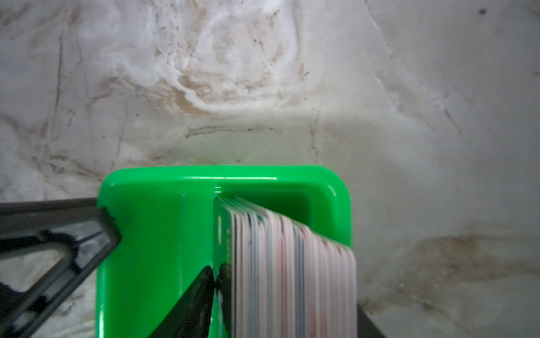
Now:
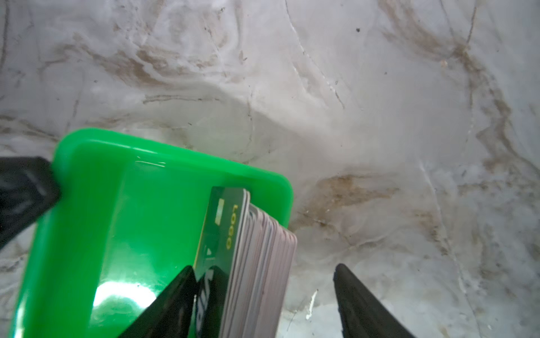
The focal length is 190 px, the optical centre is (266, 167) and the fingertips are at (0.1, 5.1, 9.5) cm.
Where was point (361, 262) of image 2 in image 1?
out of view
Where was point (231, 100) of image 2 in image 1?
[289, 129]
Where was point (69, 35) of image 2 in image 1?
[113, 66]
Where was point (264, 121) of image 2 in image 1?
[334, 155]
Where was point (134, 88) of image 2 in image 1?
[176, 120]
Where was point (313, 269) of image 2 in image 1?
out of view
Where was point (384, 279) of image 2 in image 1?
out of view
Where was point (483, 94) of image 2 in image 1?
out of view
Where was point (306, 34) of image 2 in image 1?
[394, 30]
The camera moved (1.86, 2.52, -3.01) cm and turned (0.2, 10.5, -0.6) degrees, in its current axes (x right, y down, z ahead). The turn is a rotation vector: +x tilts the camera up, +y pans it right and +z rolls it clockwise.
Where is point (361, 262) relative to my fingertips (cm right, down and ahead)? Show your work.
In image 1: out of view, so can't triangulate
Depth by eye ≈ 12.9 cm
Right of the camera ≈ 6.5 cm
Down from the camera ≈ 6.0 cm
Offset = (right, down, depth) - fingertips = (6.5, 6.0, 12.9) - (0.1, 5.1, 9.5) = (6.4, 0.9, 3.4) cm
Between the fingers? no
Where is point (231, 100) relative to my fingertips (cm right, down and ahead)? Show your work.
In image 1: (289, 129)
Lens distortion: small, but non-square pixels can throw off triangulation
Depth by eye ≈ 13.5 cm
Right of the camera ≈ -2.4 cm
Down from the camera ≈ -4.5 cm
Offset = (right, down, depth) - fingertips = (-2.4, -4.5, 13.5) - (0.1, 5.1, 9.5) = (-2.5, -9.6, 4.0) cm
Between the fingers? no
